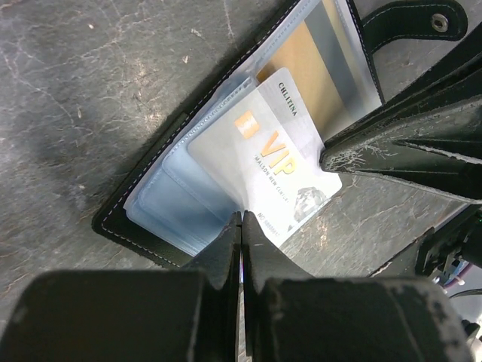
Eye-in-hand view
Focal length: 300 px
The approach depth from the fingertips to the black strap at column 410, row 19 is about 8 centimetres.
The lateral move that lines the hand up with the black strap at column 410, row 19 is 9 centimetres to the right.
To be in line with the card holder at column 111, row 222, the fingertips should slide 5 centimetres to the left.
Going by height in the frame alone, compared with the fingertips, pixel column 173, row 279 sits lower.
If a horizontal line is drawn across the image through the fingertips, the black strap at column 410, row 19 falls above it.
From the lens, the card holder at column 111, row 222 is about 12 centimetres away.
